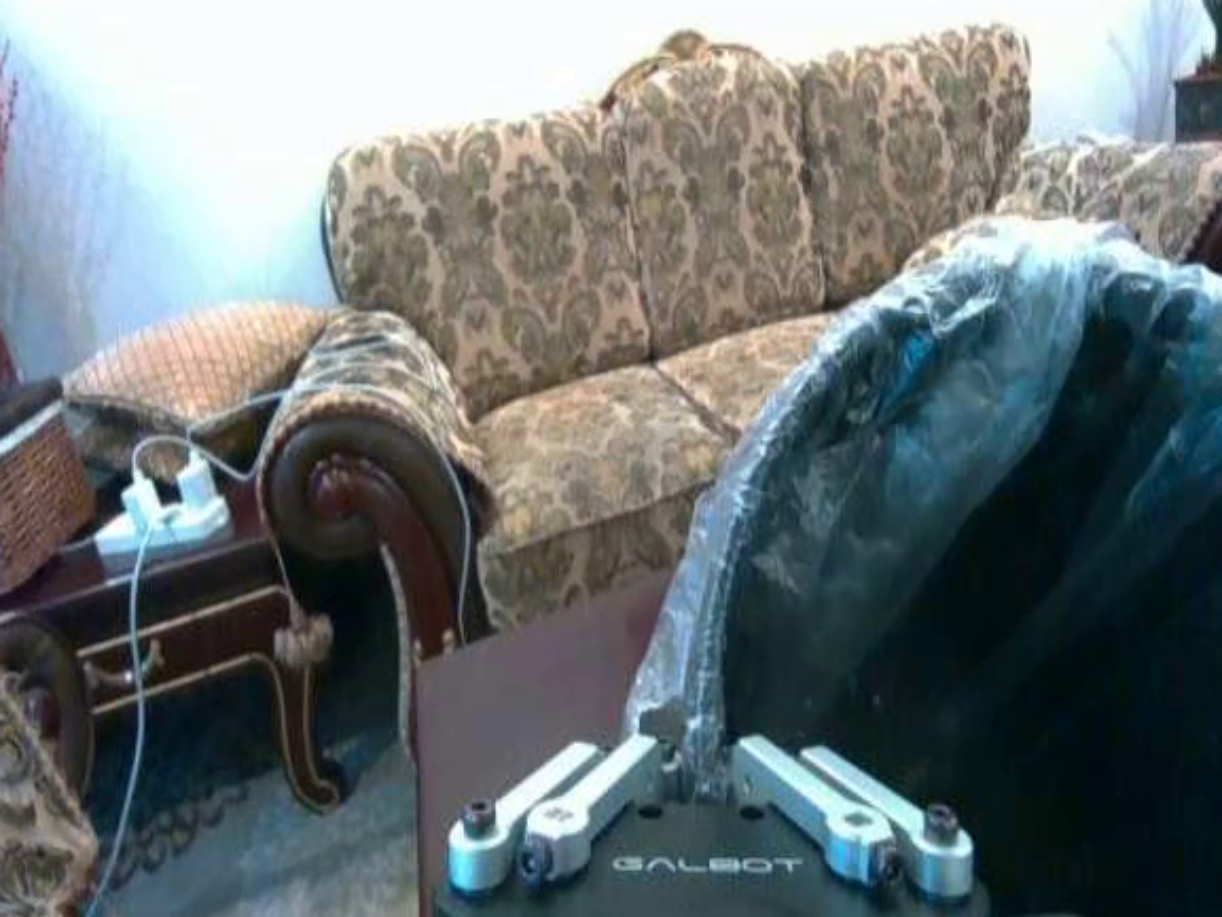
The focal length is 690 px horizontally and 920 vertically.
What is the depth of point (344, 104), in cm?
185.2
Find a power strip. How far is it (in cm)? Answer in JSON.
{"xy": [187, 522], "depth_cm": 126.4}
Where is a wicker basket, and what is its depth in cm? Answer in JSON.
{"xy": [28, 492], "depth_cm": 124.3}
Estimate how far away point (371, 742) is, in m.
1.625
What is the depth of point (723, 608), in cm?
21.5
